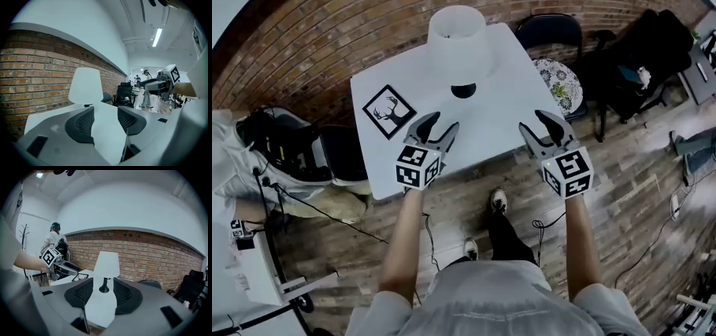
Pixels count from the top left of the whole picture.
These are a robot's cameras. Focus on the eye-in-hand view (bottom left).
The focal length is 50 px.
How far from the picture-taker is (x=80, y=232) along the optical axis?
0.845 m

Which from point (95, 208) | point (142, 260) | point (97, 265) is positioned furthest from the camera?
point (95, 208)

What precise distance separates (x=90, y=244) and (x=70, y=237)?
25.47 inches

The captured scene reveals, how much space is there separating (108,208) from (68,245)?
115.6 cm

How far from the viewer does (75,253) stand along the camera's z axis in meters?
0.956

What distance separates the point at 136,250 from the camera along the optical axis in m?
0.578

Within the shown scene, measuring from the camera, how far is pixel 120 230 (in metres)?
0.649

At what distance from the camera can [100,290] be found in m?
0.387

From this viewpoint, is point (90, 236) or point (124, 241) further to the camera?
point (90, 236)

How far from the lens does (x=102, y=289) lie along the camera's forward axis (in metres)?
0.385

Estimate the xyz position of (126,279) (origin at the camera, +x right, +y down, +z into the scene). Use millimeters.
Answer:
(315, 371, 620)

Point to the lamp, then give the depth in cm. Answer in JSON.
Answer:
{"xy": [107, 265], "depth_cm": 32.6}

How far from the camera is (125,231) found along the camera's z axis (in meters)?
0.623

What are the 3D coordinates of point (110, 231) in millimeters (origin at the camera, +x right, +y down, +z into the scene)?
(97, -336, 699)

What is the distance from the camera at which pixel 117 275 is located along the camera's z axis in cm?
33.1

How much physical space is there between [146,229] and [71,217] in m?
1.415

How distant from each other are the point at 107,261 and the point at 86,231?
709 millimetres
